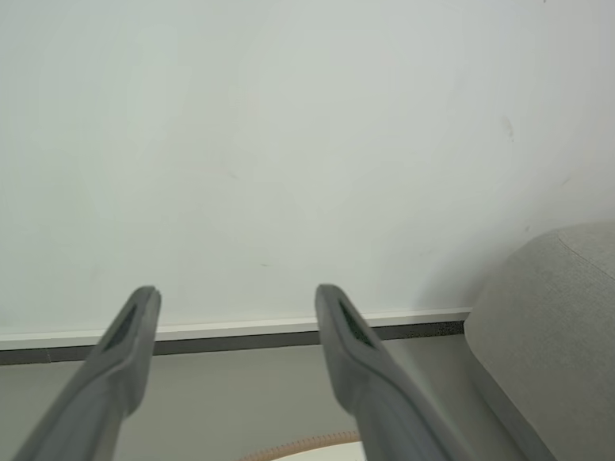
I want to know how far the point at [365, 51] is from the camera. Use centimeters. 53.6 cm
What depth would a depth sensor at the camera report for the point at [504, 100]? Use centimeters. 63.5 cm
Find the depth of the point at [37, 10]. Use centimeters. 39.3 cm
Need the farther of the point at [424, 436] and the point at [397, 319] from the camera. the point at [397, 319]
I'm wondering how far the point at [460, 337] is from the point at [397, 319]. Use centimeters. 16.7 cm
what depth is the point at [460, 337] at
Use centimeters. 87.4 cm
